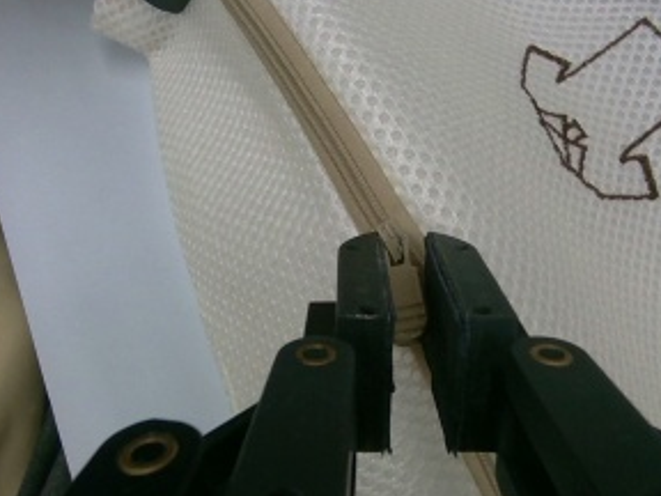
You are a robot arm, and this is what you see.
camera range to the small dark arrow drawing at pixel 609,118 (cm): 15.3
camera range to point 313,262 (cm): 12.9
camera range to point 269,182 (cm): 14.5
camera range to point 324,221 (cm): 12.5
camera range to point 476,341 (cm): 7.4
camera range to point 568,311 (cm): 12.8
